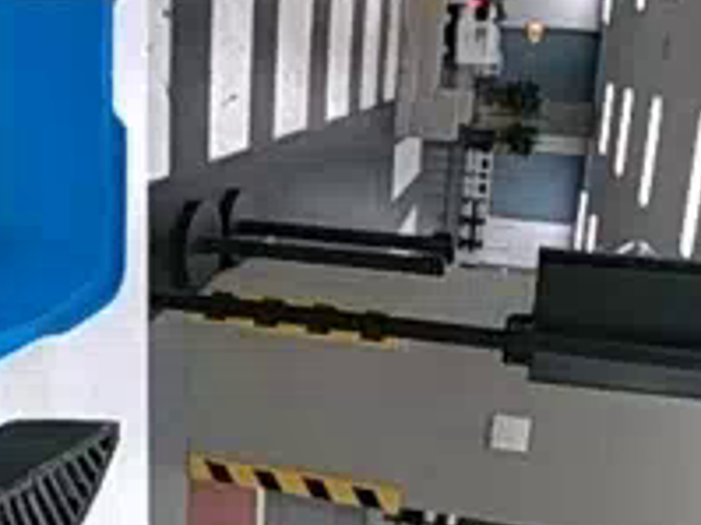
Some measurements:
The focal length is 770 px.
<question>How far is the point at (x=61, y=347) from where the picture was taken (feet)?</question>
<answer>2.0 ft.</answer>
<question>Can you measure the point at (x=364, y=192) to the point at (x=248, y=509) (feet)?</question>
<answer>8.8 ft.</answer>
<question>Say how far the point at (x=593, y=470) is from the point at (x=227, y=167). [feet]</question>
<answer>5.7 ft.</answer>
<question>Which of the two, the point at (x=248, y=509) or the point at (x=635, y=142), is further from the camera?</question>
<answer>The point at (x=635, y=142).</answer>
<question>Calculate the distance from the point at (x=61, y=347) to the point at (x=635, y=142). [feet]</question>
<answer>29.6 ft.</answer>
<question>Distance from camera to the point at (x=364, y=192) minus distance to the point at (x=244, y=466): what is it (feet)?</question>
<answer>9.3 ft.</answer>
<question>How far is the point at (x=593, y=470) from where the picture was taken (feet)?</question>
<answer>8.5 ft.</answer>
